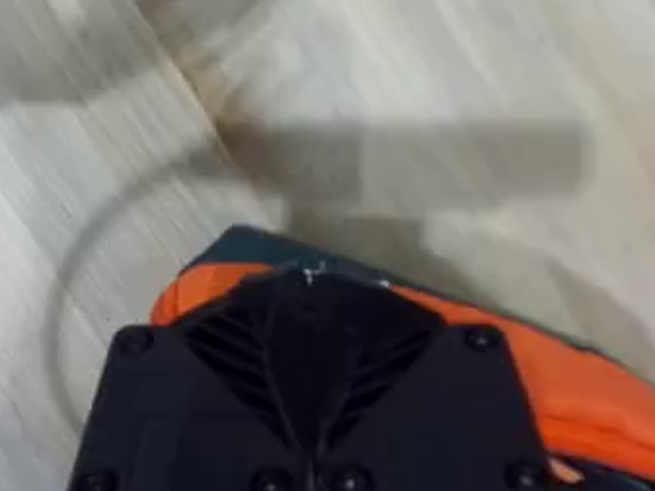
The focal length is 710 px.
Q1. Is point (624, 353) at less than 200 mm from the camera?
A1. no

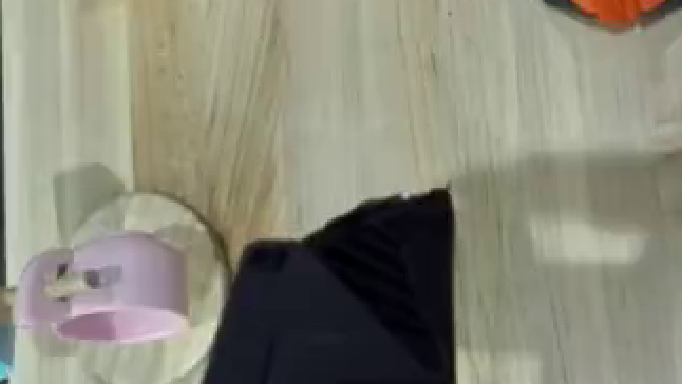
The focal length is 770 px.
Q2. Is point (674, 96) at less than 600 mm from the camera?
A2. yes

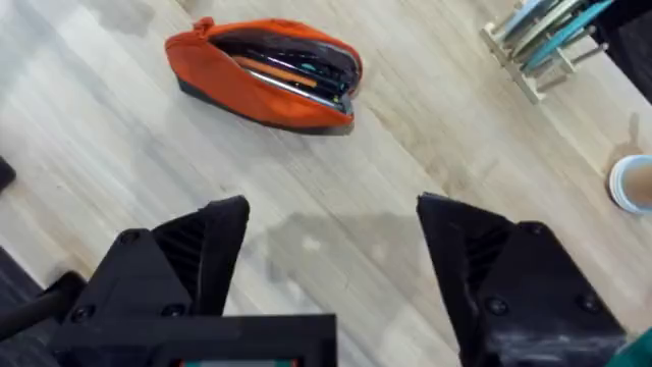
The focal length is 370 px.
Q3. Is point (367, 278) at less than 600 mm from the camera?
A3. yes

